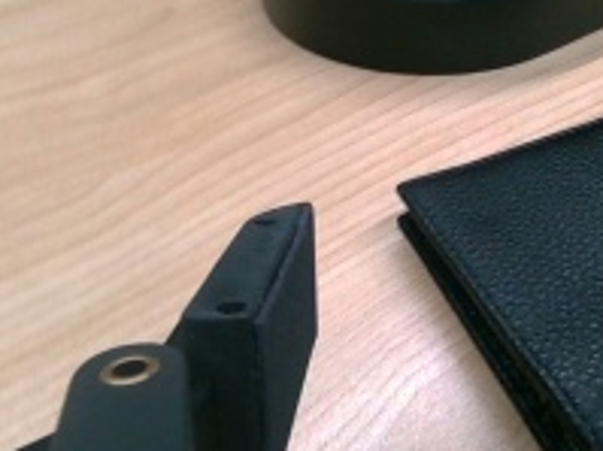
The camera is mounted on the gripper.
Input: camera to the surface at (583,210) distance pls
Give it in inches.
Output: 6.6 in.
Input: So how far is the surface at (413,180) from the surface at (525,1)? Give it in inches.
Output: 3.6 in.
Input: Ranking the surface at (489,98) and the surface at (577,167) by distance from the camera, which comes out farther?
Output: The surface at (489,98).
